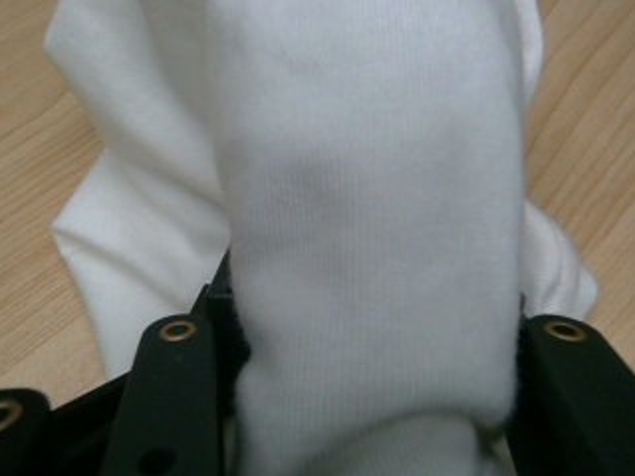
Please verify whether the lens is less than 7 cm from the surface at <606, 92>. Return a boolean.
False
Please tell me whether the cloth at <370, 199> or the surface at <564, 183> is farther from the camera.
The surface at <564, 183>
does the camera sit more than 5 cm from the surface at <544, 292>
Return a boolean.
True
